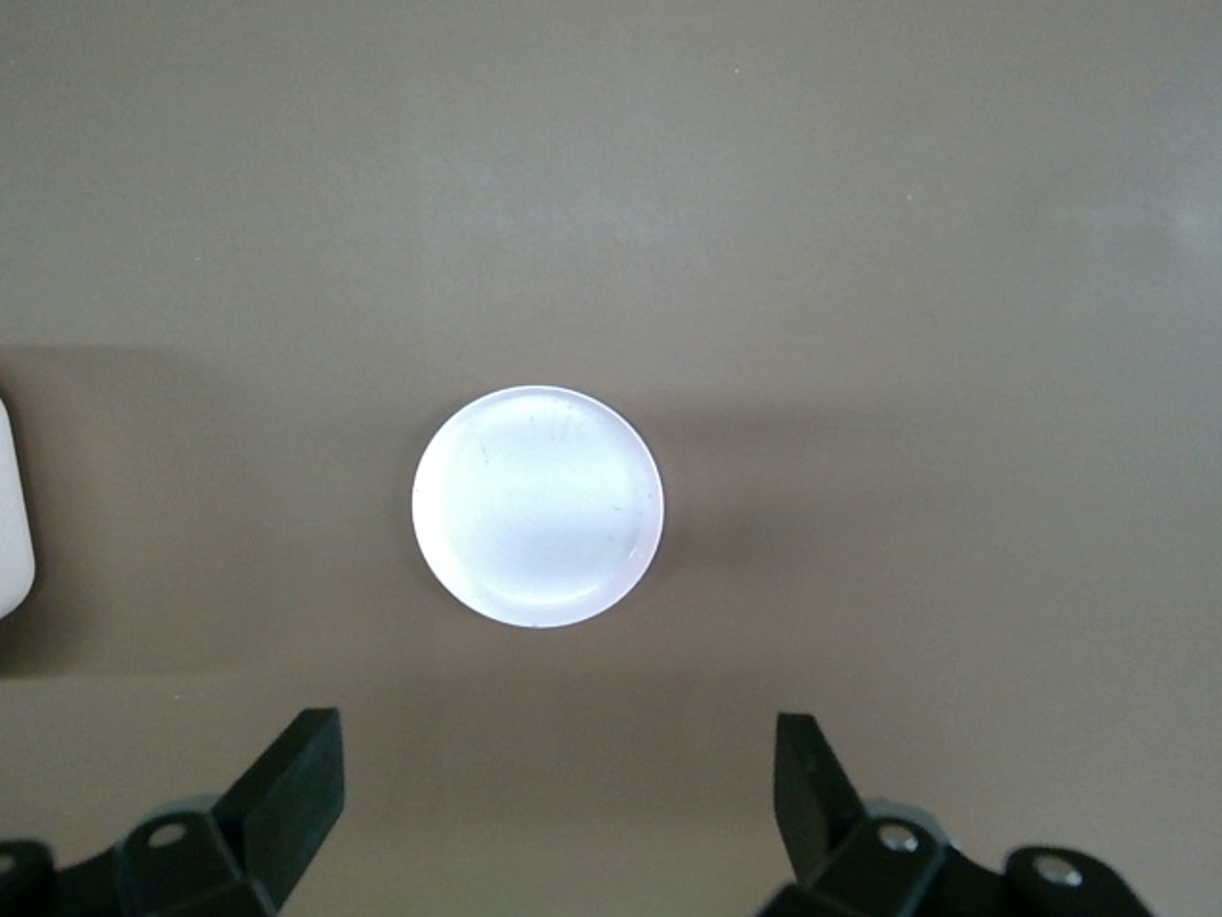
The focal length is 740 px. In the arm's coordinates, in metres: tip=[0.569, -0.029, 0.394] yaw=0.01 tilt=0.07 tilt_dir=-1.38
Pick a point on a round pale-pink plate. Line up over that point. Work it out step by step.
Round pale-pink plate: pixel (539, 503)
Spot straight below the gripper: (589, 446)
Offset right in the picture ~ -0.038 m
Offset up in the picture ~ -0.043 m
Picture right, in the arm's axes = (cos(yaw), sin(yaw)) = (cos(0.01), sin(0.01)) = (1.000, 0.010)
Picture up, in the arm's axes = (-sin(yaw), cos(yaw)) = (-0.010, 1.000)
Move = offset right * picture right + offset up * picture up = -0.038 * (1.000, 0.010) + (-0.043) * (-0.010, 1.000) = (-0.038, -0.043) m
Target = tip + move = (0.569, -0.029) + (-0.038, -0.043) = (0.531, -0.072) m
Length of the move = sqrt((-0.038)**2 + (-0.043)**2) = 0.057 m
Lined up before the move (within 0.02 m)? 0.057 >= 0.02, so no
